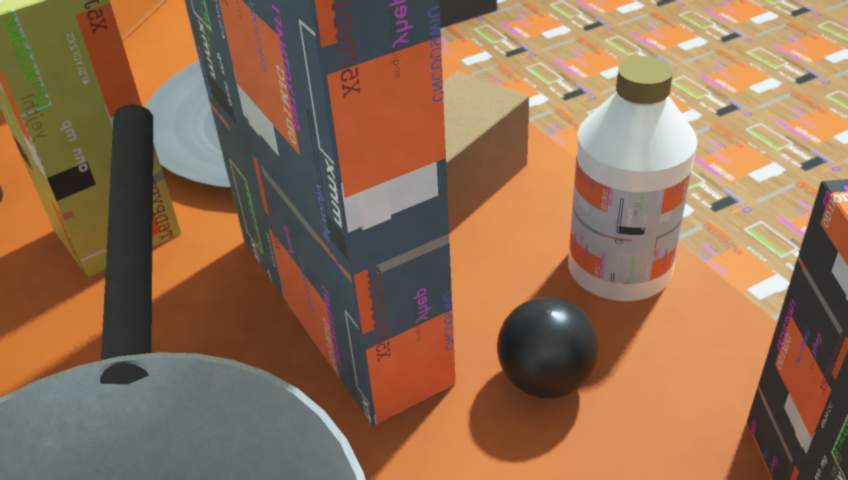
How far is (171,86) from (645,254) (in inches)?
17.51

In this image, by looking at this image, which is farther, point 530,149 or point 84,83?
point 530,149

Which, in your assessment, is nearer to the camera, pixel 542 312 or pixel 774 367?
pixel 774 367

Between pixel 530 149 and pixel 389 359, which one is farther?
pixel 530 149

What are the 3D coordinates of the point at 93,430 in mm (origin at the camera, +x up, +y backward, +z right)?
(-88, -402, -153)

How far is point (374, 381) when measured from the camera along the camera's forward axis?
0.47m

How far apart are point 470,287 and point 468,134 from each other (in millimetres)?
106

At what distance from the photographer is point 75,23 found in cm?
50.3

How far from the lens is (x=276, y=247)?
53.1 centimetres

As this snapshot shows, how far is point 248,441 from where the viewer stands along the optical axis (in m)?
0.41

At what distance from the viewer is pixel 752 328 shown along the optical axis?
531 mm

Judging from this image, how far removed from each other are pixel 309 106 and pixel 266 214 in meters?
0.16

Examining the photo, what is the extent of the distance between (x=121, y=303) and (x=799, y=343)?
31.4 centimetres

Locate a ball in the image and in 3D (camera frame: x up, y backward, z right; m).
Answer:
[547,347], at (-0.057, -0.462, 0.066)

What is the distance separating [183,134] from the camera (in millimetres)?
707

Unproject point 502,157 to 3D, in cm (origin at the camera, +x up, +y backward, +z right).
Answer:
(6.0, -63.1, 5.7)

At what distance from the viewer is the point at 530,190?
644 mm

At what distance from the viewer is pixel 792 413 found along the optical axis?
0.42m
